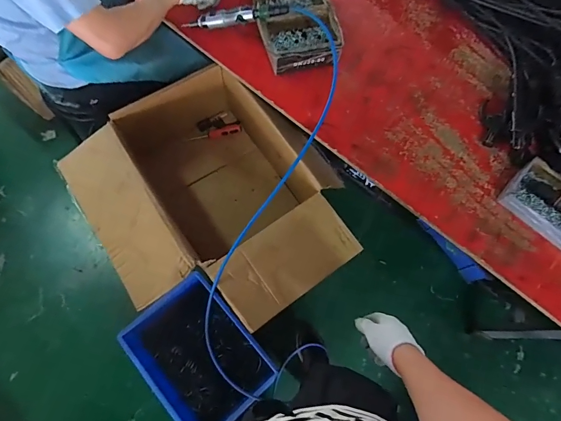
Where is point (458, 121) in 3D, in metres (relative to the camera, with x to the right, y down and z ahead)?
(0.436, -0.218, 0.904)

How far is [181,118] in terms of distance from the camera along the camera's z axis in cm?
115.1

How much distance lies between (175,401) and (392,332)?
971mm

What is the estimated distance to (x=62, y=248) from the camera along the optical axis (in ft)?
4.848

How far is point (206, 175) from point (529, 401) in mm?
1490

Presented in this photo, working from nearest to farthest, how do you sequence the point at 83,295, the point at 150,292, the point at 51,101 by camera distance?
the point at 150,292 < the point at 51,101 < the point at 83,295

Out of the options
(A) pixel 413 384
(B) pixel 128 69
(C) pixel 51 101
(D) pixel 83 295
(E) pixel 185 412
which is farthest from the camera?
(D) pixel 83 295

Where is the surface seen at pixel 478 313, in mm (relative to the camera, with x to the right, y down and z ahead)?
(756, 392, 1406)

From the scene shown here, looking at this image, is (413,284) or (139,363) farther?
(413,284)

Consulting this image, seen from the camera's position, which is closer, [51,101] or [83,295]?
[51,101]

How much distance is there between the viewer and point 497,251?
0.815m

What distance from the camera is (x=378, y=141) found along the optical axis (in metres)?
0.870

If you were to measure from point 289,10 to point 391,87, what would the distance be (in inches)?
12.20

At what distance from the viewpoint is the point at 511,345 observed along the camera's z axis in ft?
4.637

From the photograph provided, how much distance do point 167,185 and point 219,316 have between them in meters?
0.580

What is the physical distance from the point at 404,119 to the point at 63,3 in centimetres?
77.2

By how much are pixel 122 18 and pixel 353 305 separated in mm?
1224

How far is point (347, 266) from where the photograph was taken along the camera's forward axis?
4.946 feet

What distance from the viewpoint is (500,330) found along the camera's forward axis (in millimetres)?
1288

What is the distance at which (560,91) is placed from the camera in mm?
805

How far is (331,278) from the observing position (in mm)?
1529

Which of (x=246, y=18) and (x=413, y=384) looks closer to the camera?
(x=413, y=384)

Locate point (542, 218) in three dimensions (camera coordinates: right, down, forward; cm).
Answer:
(56.5, 1.8, 79.7)
